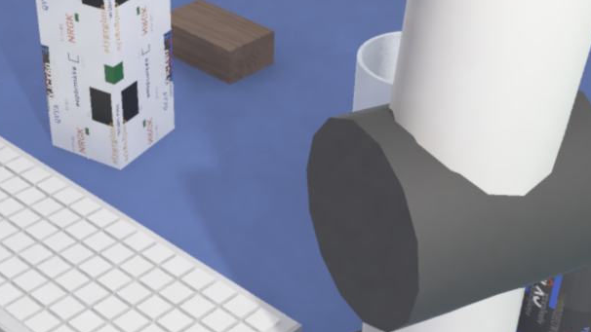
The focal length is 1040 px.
Input: Looking from the camera, how much further away is the block at (219,41) than the keyboard at (66,277) in centimetres? Format: JSON
Output: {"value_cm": 25.2}
Input: Point (203,10): less than 150 cm from camera? Format: JSON
Output: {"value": true}
Input: Estimate how far from the lens point (63,135) is. In centimetres, please. Format: JSON
Output: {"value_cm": 81.6}
